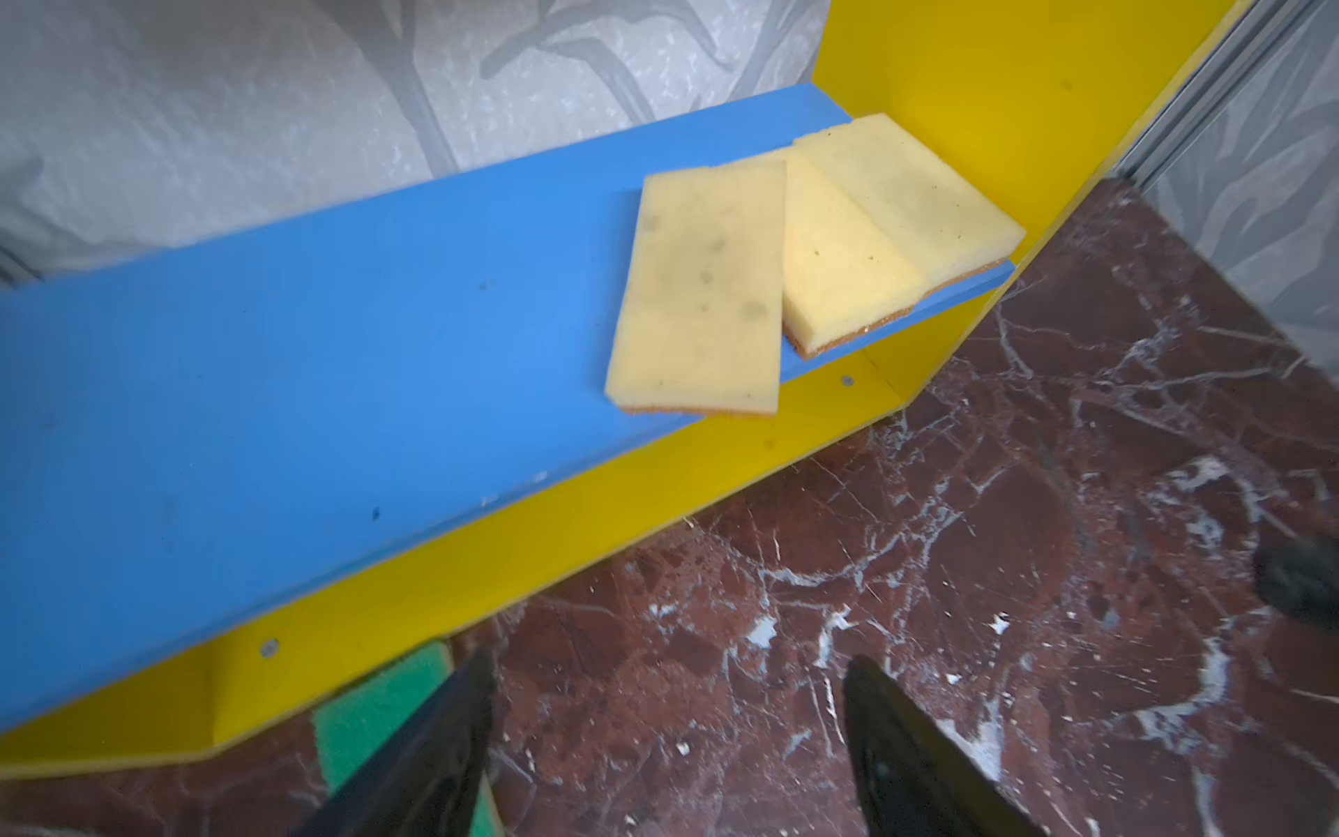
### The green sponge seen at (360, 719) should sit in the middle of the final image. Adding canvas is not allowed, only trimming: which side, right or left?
right

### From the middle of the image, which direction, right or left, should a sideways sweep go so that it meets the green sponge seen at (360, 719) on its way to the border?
left

